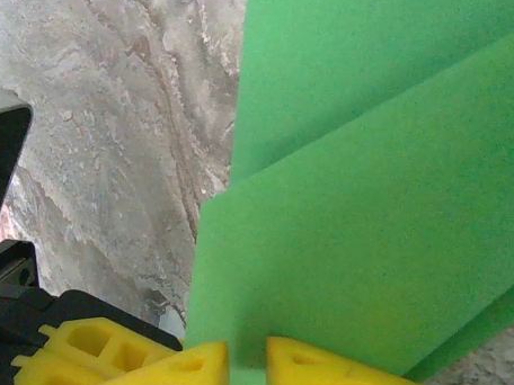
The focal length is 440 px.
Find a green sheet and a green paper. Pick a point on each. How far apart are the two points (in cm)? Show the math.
Green sheet: pixel (362, 249), depth ≈ 7.5 cm
Green paper: pixel (360, 10), depth ≈ 7.5 cm
Difference across the image ≈ 4.1 cm
Depth difference = 7.5 - 7.5 = 0.0 cm
Distance = √(difference across the image² + depth difference²) = √(4.1² + 0.0²) = 4.1 cm
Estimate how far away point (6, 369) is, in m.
0.10
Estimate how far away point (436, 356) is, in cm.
7.3
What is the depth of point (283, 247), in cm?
8.6
